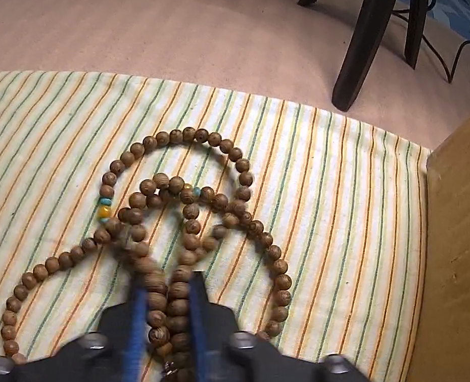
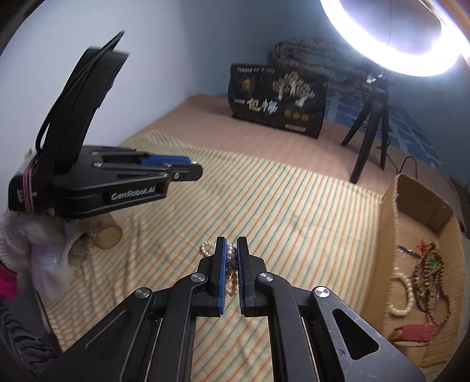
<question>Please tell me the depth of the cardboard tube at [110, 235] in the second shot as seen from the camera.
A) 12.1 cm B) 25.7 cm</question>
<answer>A)</answer>
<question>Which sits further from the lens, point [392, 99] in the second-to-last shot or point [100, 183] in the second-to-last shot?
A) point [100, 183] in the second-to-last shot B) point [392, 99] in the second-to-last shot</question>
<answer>B)</answer>
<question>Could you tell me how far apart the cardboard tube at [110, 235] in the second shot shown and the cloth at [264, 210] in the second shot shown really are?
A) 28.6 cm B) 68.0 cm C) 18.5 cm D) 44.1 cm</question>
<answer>C)</answer>
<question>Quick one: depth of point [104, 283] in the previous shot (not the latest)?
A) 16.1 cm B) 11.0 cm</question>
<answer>B)</answer>
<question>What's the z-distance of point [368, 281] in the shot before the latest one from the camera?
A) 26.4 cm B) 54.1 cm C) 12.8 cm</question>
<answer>C)</answer>
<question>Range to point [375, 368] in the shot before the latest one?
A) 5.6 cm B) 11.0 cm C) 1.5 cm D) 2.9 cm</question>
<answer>B)</answer>
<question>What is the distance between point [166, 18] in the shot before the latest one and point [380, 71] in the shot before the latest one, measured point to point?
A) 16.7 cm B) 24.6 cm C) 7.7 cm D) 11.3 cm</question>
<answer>A)</answer>
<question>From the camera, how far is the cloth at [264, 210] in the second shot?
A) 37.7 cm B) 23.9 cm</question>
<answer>B)</answer>
